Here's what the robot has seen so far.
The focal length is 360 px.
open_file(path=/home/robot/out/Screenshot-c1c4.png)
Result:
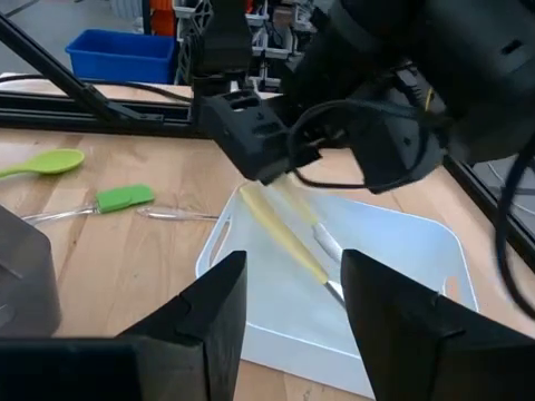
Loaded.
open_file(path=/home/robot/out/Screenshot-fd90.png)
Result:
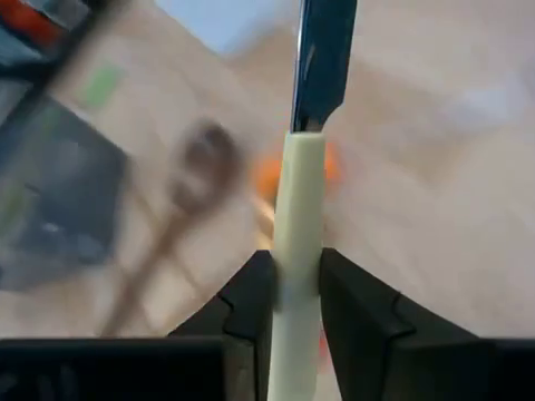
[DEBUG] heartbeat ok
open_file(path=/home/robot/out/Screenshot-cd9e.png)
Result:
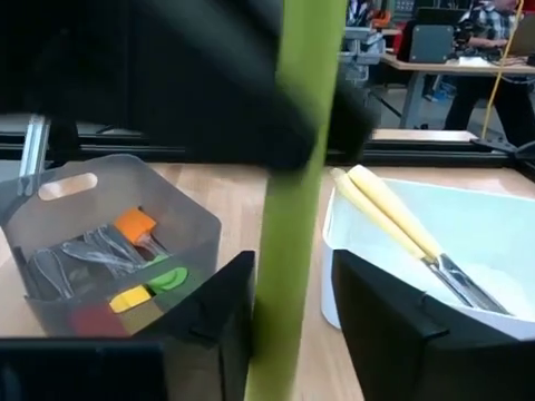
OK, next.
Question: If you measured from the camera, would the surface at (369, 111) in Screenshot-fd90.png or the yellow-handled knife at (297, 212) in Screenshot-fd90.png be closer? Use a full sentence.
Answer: Of the yellow-handled knife at (297, 212) in Screenshot-fd90.png and the surface at (369, 111) in Screenshot-fd90.png, the one nearer the lens is the yellow-handled knife at (297, 212) in Screenshot-fd90.png.

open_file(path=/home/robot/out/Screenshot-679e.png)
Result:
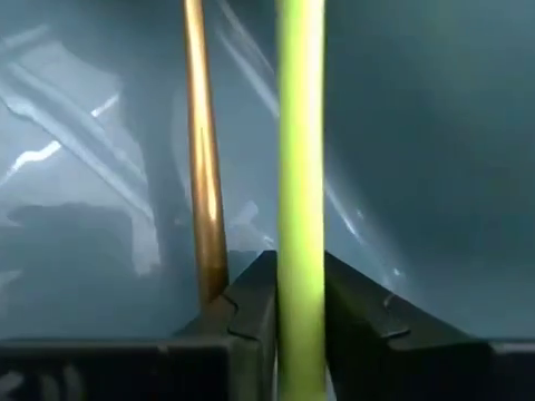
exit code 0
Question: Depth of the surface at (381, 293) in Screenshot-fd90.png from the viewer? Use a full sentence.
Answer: The distance between the camera and the surface at (381, 293) in Screenshot-fd90.png comes out to 3.0 in.

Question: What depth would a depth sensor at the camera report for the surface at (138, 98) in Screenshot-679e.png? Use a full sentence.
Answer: The z-distance from the camera to the surface at (138, 98) in Screenshot-679e.png is 4.7 in.

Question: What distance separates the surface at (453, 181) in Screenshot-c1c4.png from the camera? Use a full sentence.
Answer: Along the camera's viewing axis, the surface at (453, 181) in Screenshot-c1c4.png is 20.7 in out.

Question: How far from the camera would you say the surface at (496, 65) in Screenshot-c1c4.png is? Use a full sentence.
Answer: From the lens, the surface at (496, 65) in Screenshot-c1c4.png is about 5.4 in away.

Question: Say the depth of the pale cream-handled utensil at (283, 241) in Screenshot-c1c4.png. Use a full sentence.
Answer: The estimated depth of the pale cream-handled utensil at (283, 241) in Screenshot-c1c4.png from the camera is 12.4 in.

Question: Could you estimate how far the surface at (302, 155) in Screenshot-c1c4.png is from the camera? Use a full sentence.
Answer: The z-distance from the camera to the surface at (302, 155) in Screenshot-c1c4.png is 9.1 in.

